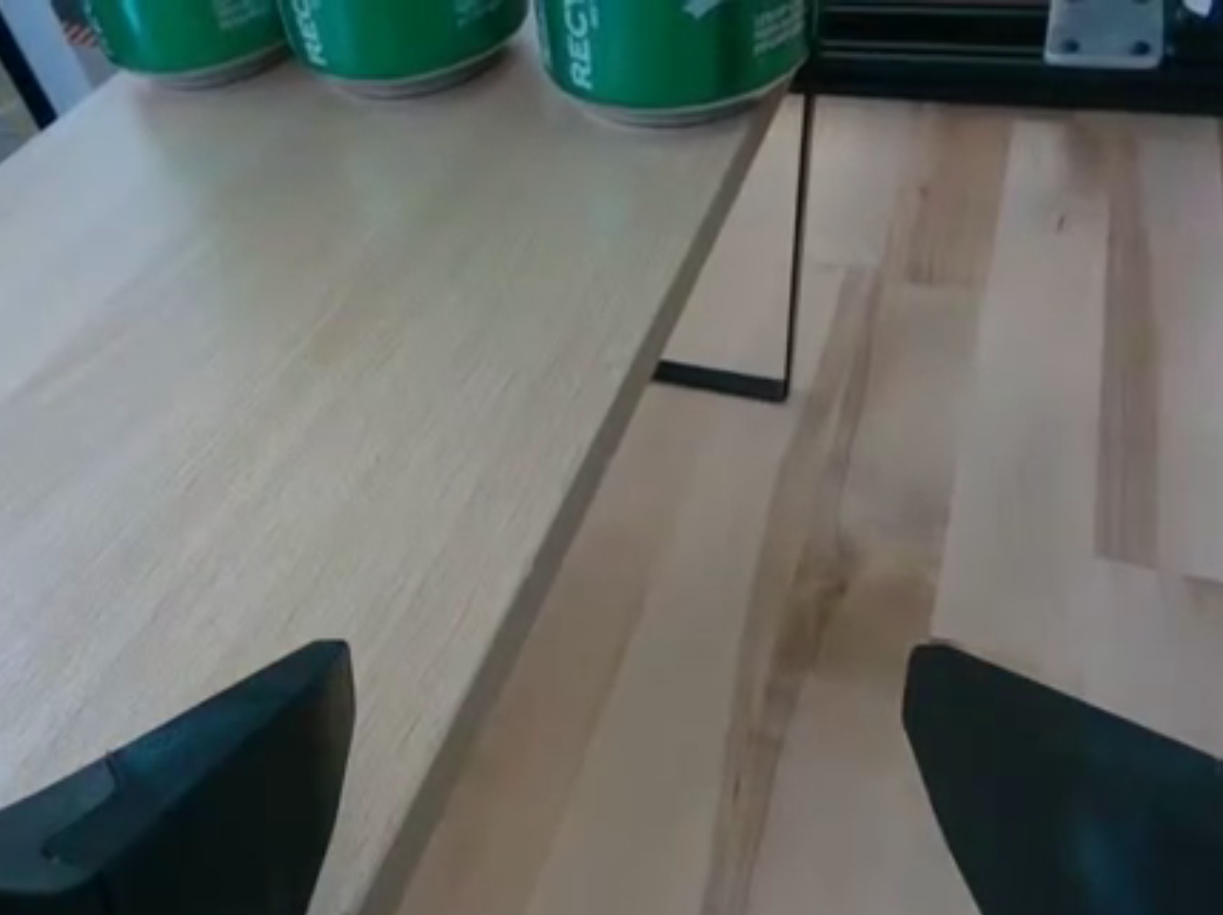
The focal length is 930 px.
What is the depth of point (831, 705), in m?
0.275
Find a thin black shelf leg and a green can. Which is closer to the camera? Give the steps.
Thin black shelf leg: pixel (751, 386), depth ≈ 36.1 cm
Green can: pixel (192, 44), depth ≈ 24.2 cm
Compare the depths: 24.2 < 36.1
Answer: green can
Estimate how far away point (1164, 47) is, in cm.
44.0
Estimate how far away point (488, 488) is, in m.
0.152
